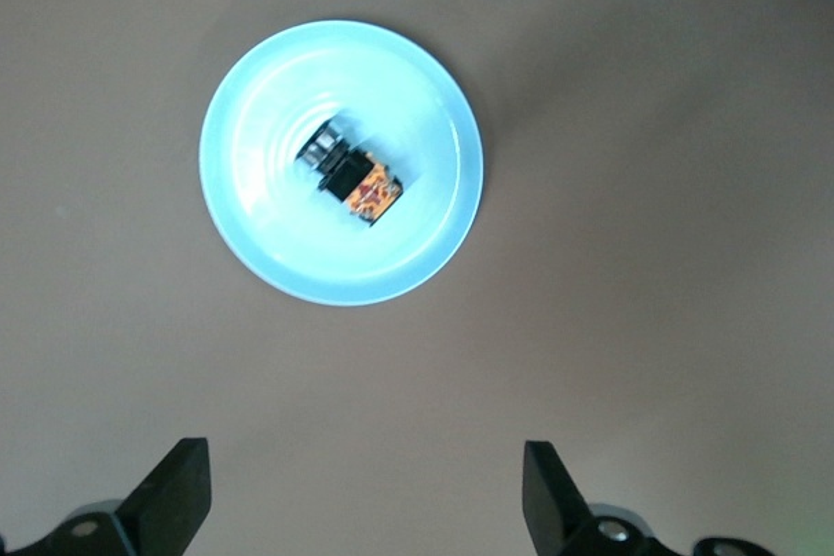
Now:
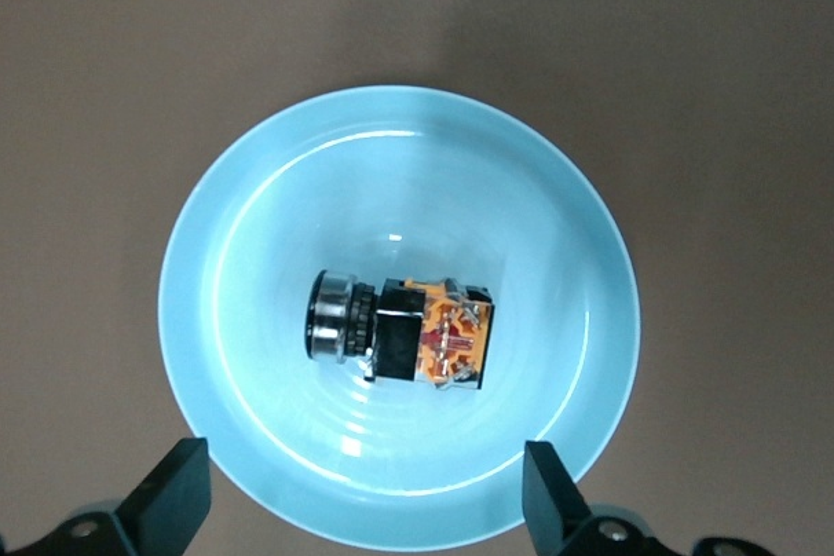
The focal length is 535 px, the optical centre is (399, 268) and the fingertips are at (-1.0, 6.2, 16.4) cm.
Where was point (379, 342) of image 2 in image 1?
[338, 174]
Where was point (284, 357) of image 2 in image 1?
[280, 150]
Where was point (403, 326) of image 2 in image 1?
[354, 174]
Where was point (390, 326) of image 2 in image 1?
[347, 170]
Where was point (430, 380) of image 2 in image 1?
[349, 208]
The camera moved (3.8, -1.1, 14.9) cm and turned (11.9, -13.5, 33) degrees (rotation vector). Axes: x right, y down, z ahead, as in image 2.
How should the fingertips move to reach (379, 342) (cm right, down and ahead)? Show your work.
In image 1: (338, 174)
Lens distortion: small
Corrected for the turn = (338, 174) rotated by (-11.9, 13.5, -33) degrees = (449, 293)
Shift in x = 449 - 379 = 70 px
Pixels from centre = 449 - 399 = 50 px
Depth = (focal length * move right - pixels from centre * move ahead) / shift = (535 * 3.8 - 50 * 14.9) / 70 = (2033 - 745) / 70 = 1288 / 70 = 18.4 cm
Right of the camera = (x - centre x) * depth / focal length = (379 - 399) * 18.4 / 535 = -0.7 cm
Down from the camera = (y - centre y) * depth / focal length = (342 - 268) * 18.4 / 535 = 2.5 cm
From the fingertips = (right, down, depth) - fingertips = (-0.7, 2.5, 18.4) - (-1.0, 6.2, 16.4) = (0.3, -3.7, 2.0) cm
Would the fingertips close on that exact spot? no
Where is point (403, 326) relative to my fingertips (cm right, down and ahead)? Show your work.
In image 1: (354, 174)
Lens distortion: small
Corrected for the turn = (354, 174) rotated by (-11.9, 13.5, -33) degrees = (462, 284)
Shift in x = 462 - 403 = 59 px
Pixels from centre = 462 - 399 = 63 px
Depth = (focal length * move right - pixels from centre * move ahead) / shift = (535 * 3.8 - 63 * 14.9) / 59 = (2033 - 938.7) / 59 = 1094.3 / 59 = 18.5 cm
Right of the camera = (x - centre x) * depth / focal length = (403 - 399) * 18.5 / 535 = 0.1 cm
Down from the camera = (y - centre y) * depth / focal length = (326 - 268) * 18.5 / 535 = 2.0 cm
From the fingertips = (right, down, depth) - fingertips = (0.1, 2.0, 18.5) - (-1.0, 6.2, 16.4) = (1.1, -4.2, 2.1) cm
Would the fingertips close on that exact spot? no
